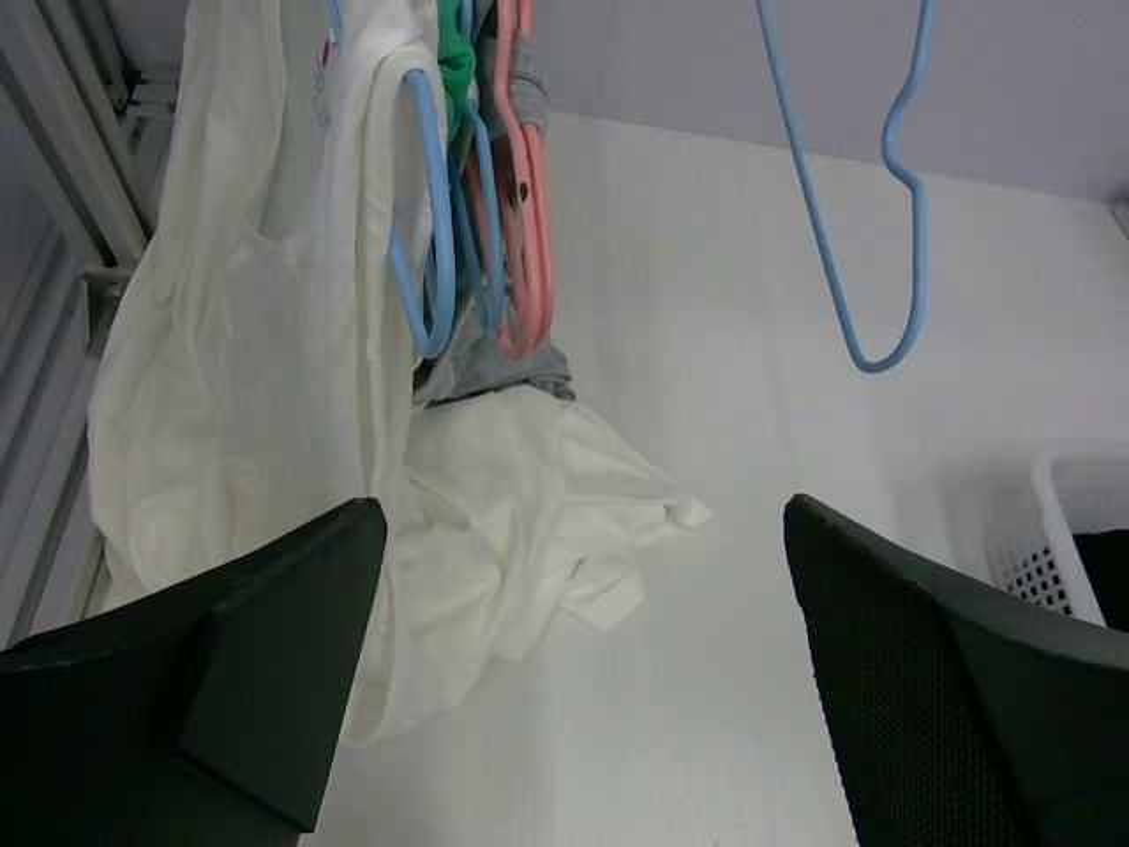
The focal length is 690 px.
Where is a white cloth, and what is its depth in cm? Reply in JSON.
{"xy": [253, 401], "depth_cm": 34.7}
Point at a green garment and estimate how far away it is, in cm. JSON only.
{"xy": [456, 52], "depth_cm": 18.0}
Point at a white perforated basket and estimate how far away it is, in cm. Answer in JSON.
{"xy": [1076, 494], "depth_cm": 52.1}
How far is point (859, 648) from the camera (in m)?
0.108
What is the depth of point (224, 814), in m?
0.086
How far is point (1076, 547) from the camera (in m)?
0.492
